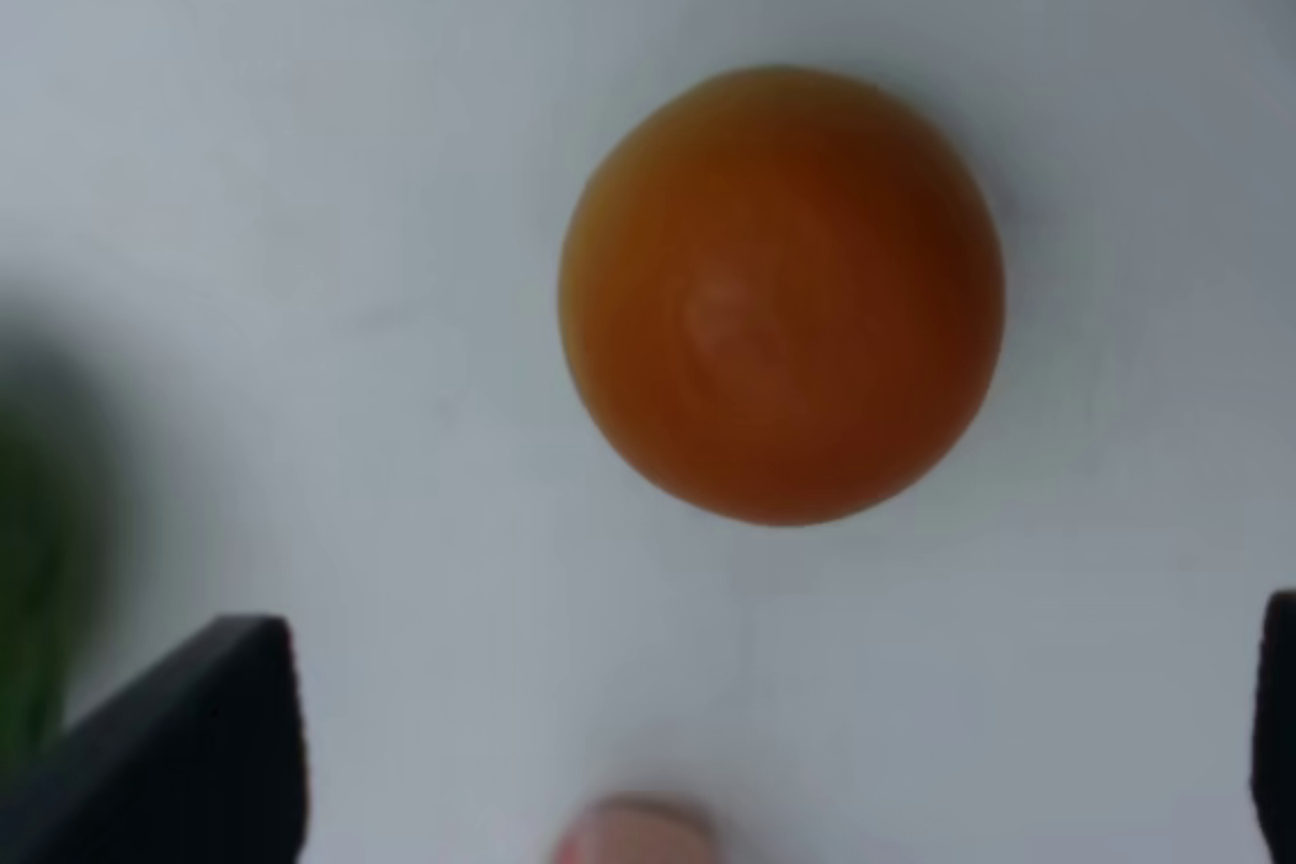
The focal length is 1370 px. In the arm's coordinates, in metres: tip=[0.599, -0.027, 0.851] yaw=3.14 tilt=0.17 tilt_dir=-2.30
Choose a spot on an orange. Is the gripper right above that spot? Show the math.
Orange: pixel (785, 291)
Going straight down, the gripper lands at: (706, 422)
Gap right in the picture ≈ 0.011 m
Gap up in the picture ≈ 0.017 m
Picture right, in the arm's axes = (cos(yaw), sin(yaw)) = (cos(3.14), sin(3.14)) = (-1.000, 0.002)
Picture up, in the arm's axes = (-sin(yaw), cos(yaw)) = (-0.002, -1.000)
Move = gap right × picture right + gap up × picture up = 0.011 × (-1.000, 0.002) + 0.017 × (-0.002, -1.000) = (-0.011, -0.017) m
Target = tip + move = (0.599, -0.027) + (-0.011, -0.017) = (0.588, -0.044) m
Distance to move = √((-0.011)² + (-0.017)²) = 0.02025 m
Lined up (within 0.02 m)? 0.02025 ≥ 0.02, so no
